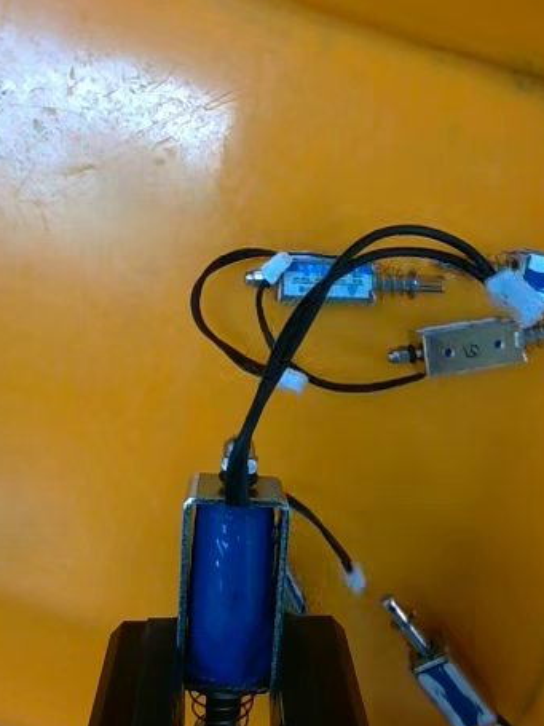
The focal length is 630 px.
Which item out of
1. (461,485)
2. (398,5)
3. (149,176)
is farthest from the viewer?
(461,485)

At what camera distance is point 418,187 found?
0.199 m

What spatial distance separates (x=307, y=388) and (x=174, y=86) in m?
0.104

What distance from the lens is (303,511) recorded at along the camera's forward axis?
0.704ft

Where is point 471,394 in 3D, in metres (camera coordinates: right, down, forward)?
(0.065, 0.010, 0.211)

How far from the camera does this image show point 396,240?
0.658 ft

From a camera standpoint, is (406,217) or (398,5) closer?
(398,5)

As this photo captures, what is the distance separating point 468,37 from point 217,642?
17.2cm

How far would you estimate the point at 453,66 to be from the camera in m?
0.192

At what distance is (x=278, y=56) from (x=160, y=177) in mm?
52

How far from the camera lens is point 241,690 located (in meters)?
0.100

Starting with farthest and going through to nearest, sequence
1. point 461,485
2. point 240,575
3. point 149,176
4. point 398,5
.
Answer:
point 461,485 > point 149,176 > point 398,5 > point 240,575

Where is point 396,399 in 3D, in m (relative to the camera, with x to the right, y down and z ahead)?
(0.041, 0.012, 0.210)

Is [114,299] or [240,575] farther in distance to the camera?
[114,299]

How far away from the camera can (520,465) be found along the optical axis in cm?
21.6

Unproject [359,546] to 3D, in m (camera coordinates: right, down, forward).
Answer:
(0.030, 0.063, 0.219)

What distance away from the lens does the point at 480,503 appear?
0.218 meters

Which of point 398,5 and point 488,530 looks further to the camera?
point 488,530

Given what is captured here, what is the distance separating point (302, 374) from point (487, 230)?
7.4 centimetres

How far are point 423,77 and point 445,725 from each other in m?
0.222

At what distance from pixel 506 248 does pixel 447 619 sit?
0.129 metres

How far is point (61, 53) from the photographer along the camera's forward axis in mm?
187

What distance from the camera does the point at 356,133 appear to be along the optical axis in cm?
19.5
